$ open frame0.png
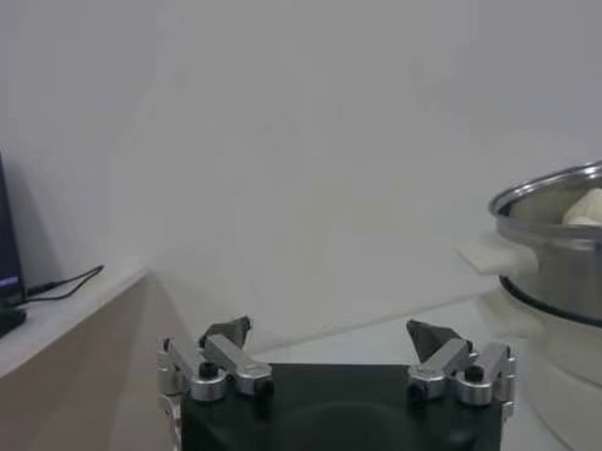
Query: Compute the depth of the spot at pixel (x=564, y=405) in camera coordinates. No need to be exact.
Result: 13 inches
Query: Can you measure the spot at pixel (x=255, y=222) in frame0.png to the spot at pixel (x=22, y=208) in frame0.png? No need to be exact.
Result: 16 inches
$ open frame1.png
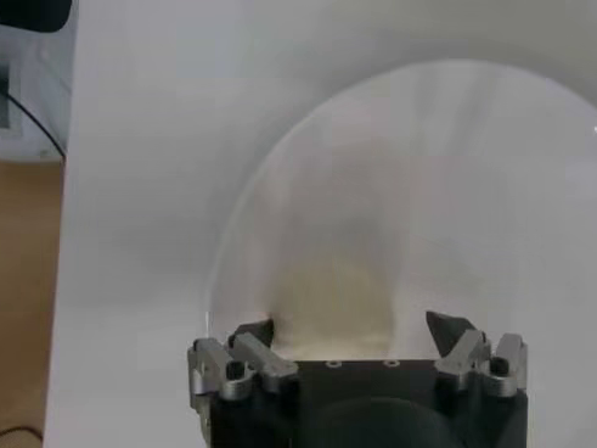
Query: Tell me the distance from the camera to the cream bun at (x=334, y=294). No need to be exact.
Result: 10 inches
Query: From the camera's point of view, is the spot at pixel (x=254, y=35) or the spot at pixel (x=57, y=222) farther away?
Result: The spot at pixel (x=57, y=222)
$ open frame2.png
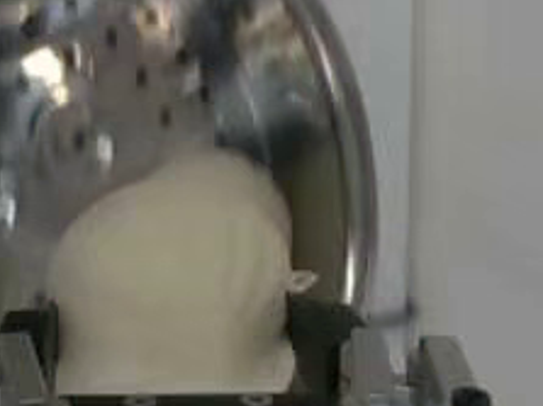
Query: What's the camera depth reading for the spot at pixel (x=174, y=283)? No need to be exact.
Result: 9 inches
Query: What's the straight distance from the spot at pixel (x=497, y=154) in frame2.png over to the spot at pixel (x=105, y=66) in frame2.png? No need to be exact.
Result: 13 inches
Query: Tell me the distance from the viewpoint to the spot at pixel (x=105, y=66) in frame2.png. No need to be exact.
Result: 14 inches
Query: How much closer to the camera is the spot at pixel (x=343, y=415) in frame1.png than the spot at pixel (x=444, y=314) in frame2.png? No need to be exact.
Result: 19 inches
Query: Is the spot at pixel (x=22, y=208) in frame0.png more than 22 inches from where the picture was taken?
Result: Yes
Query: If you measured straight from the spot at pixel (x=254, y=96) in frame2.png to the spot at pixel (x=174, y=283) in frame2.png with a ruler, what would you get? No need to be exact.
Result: 6 inches
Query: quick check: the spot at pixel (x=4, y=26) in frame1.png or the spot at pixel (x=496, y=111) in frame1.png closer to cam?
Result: The spot at pixel (x=496, y=111) in frame1.png
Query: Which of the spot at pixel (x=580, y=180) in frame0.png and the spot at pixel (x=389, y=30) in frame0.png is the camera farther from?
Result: The spot at pixel (x=389, y=30) in frame0.png
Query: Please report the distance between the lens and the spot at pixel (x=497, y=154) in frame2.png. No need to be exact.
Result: 23 inches
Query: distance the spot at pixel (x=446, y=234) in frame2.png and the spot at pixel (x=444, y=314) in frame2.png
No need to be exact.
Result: 2 inches
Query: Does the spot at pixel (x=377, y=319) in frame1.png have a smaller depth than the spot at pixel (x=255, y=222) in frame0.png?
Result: Yes
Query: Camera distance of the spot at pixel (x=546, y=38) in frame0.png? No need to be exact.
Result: 24 inches
